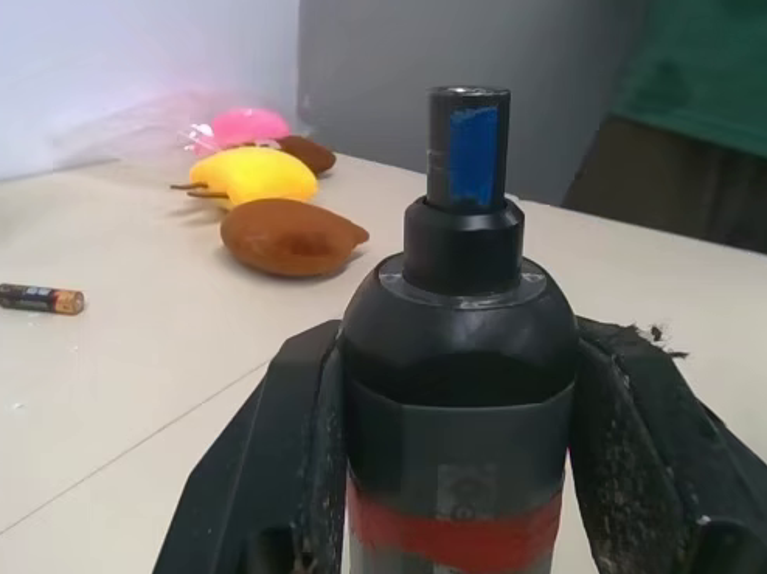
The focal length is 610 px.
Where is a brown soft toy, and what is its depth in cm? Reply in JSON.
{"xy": [278, 236], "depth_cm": 42.6}
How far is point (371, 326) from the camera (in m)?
0.08
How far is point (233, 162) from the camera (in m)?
0.53
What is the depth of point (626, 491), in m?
0.07
